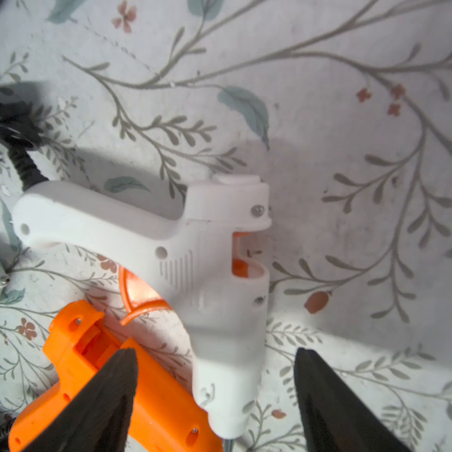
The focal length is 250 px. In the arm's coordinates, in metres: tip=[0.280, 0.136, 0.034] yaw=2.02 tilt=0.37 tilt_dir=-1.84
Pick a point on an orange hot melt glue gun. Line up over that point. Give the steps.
Orange hot melt glue gun: pixel (168, 422)
Where the gripper would land: (219, 356)
Gap right in the picture ≈ -0.026 m
Gap up in the picture ≈ -0.044 m
Picture right, in the arm's axes = (cos(yaw), sin(yaw)) = (cos(2.02), sin(2.02)) = (-0.434, 0.901)
Picture up, in the arm's axes = (-sin(yaw), cos(yaw)) = (-0.901, -0.434)
Move = gap right × picture right + gap up × picture up = -0.026 × (-0.434, 0.901) + (-0.044) × (-0.901, -0.434) = (0.051, -0.004) m
Target = tip + move = (0.280, 0.136) + (0.051, -0.004) = (0.331, 0.132) m
Length of the move = √(0.051² + (-0.004)²) = 0.051 m
Already lined up (within 0.02 m)? 0.051 ≥ 0.02, so no
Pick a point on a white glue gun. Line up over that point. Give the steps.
White glue gun: pixel (178, 255)
Where the gripper would land: (219, 356)
Gap right in the picture ≈ -0.016 m
Gap up in the picture ≈ 0.038 m
Picture right, in the arm's axes = (cos(yaw), sin(yaw)) = (cos(2.02), sin(2.02)) = (-0.434, 0.901)
Picture up, in the arm's axes = (-sin(yaw), cos(yaw)) = (-0.901, -0.434)
Move = gap right × picture right + gap up × picture up = -0.016 × (-0.434, 0.901) + 0.038 × (-0.901, -0.434) = (-0.027, -0.031) m
Target = tip + move = (0.280, 0.136) + (-0.027, -0.031) = (0.253, 0.105) m
Length of the move = √((-0.027)² + (-0.031)²) = 0.041 m
Already lined up (within 0.02 m)? 0.041 ≥ 0.02, so no
